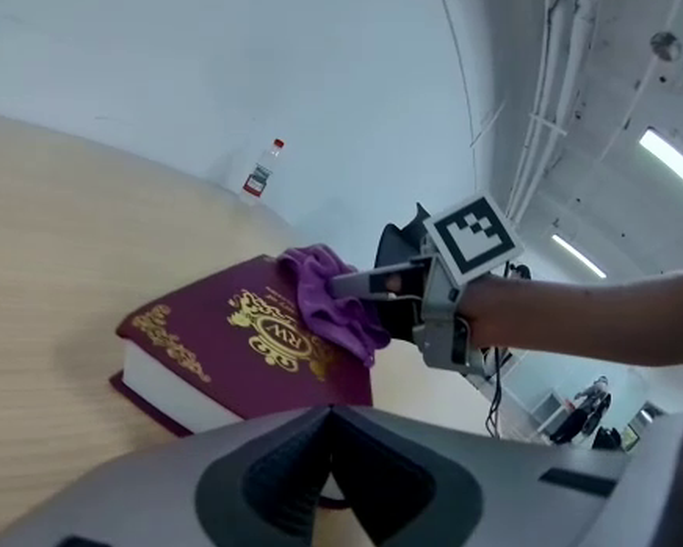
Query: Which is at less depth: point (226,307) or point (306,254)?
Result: point (226,307)
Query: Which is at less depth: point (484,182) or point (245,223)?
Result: point (245,223)
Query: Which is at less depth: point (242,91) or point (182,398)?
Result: point (182,398)
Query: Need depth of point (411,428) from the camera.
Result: approximately 0.074m
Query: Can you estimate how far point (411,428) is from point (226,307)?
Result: approximately 0.144m
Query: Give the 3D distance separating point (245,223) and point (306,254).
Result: approximately 0.330m
